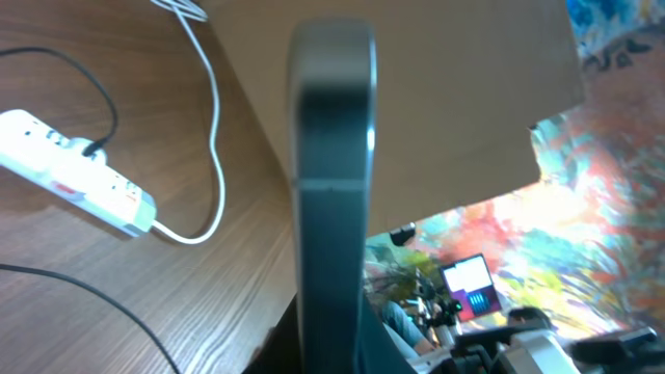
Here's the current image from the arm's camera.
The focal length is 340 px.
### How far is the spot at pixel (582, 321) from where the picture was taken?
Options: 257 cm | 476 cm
257 cm

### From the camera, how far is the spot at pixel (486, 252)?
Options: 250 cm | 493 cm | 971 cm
250 cm

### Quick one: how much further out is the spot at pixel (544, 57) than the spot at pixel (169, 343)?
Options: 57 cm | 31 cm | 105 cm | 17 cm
31 cm

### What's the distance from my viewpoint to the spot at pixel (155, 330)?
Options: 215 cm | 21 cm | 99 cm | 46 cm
46 cm

